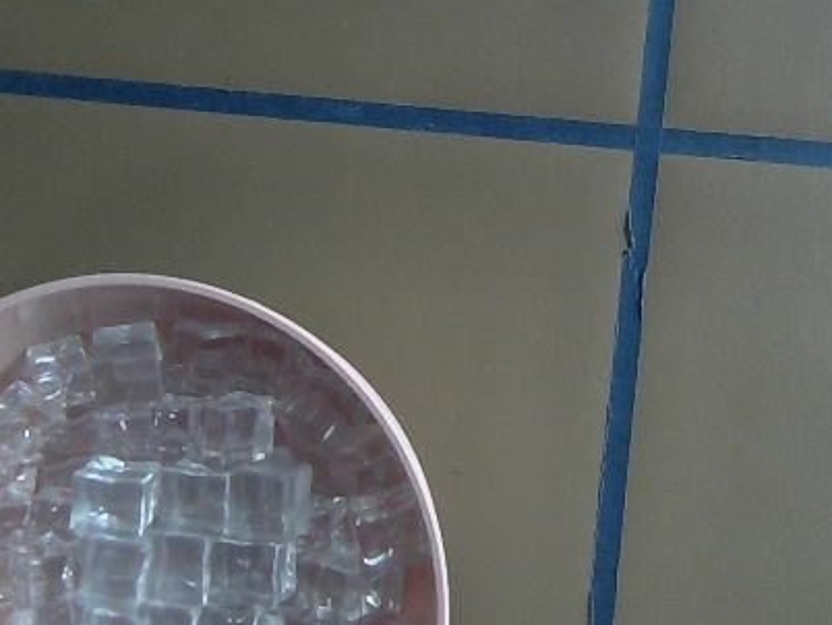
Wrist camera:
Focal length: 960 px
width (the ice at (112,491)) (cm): 2.8
